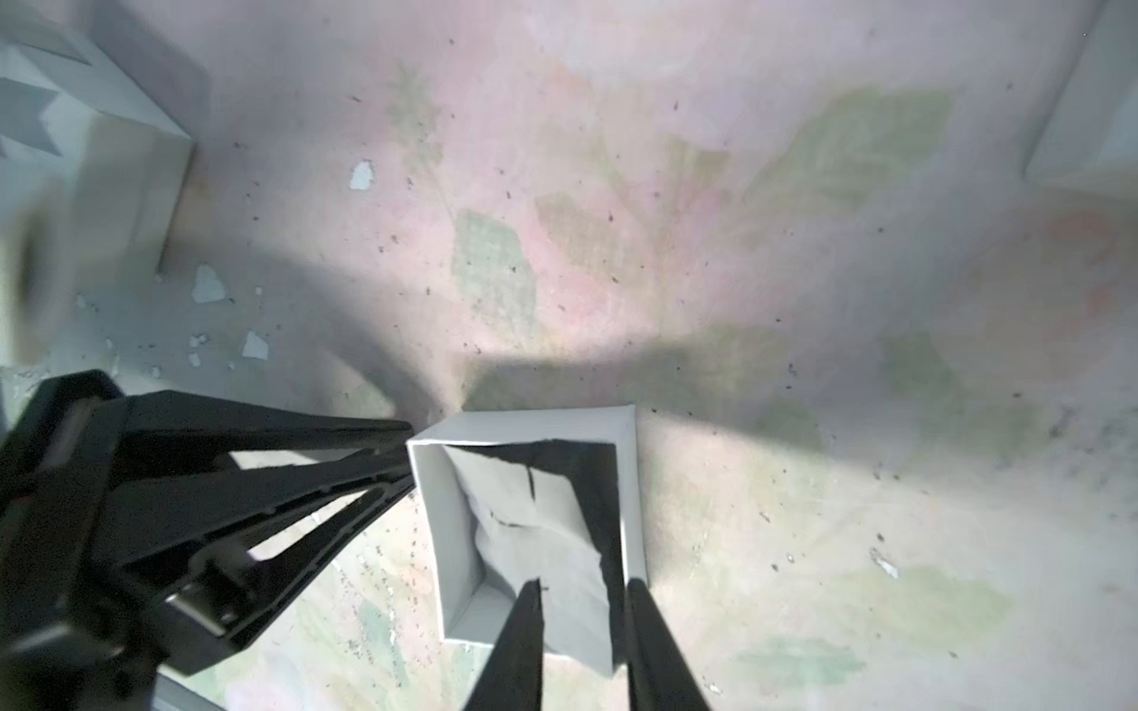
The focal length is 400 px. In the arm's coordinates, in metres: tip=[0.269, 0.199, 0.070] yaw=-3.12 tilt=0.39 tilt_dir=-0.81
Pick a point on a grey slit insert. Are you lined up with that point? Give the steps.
Grey slit insert: at (535, 524)
Going straight down, the gripper lands at: (620, 482)
Gap right in the image ≈ -0.021 m
Gap up in the image ≈ -0.002 m
Image right, in the arm's axes = (cos(yaw), sin(yaw)) = (cos(-3.12), sin(-3.12)) = (-1.000, -0.022)
Image up, in the arm's axes = (-sin(yaw), cos(yaw)) = (0.022, -1.000)
Move = gap right × image right + gap up × image up = -0.021 × (-1.000, -0.022) + (-0.002) × (0.022, -1.000) = (0.021, 0.002) m
Goal = tip + move = (0.269, 0.199) + (0.021, 0.002) = (0.290, 0.201) m
Distance to move = √(0.021² + 0.002²) = 0.021 m
Lined up (within 0.02 m)? 0.021 ≥ 0.02, so no
